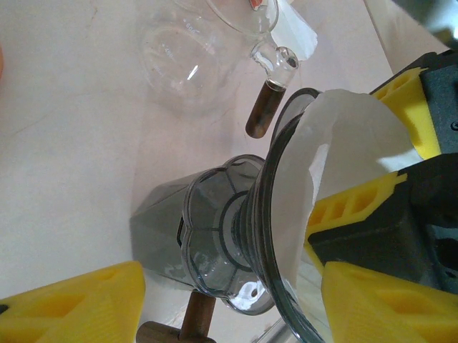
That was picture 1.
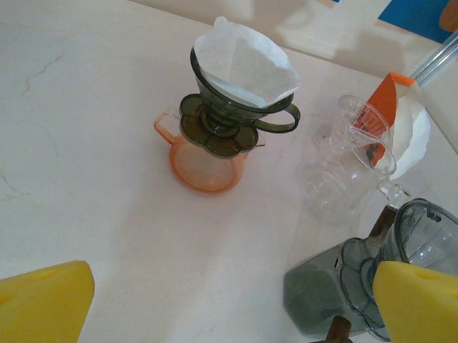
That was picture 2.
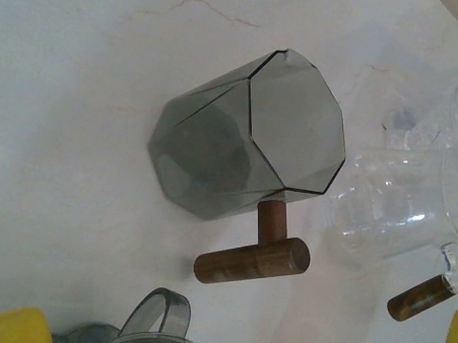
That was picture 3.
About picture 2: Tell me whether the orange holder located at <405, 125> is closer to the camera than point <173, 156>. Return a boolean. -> False
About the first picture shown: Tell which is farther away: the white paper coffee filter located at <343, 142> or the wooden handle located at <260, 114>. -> The wooden handle sits farther back.
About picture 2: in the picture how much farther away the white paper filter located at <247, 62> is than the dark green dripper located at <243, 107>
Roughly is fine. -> Roughly 4 centimeters.
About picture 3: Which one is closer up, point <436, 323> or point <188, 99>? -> That's point <188, 99>.
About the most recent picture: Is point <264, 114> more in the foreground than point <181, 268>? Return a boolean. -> True
